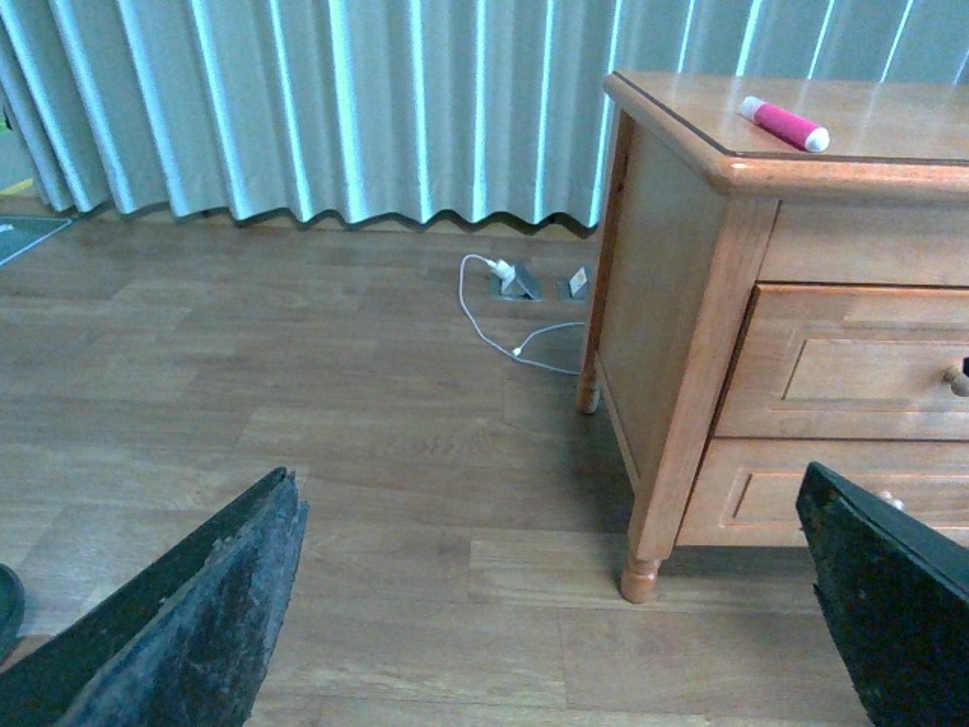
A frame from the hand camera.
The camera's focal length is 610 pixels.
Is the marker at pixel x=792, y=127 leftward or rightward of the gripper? right
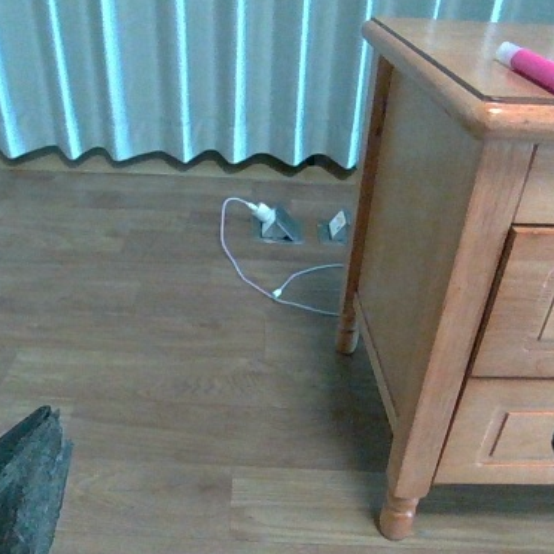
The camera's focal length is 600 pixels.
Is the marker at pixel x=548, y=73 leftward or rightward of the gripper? right
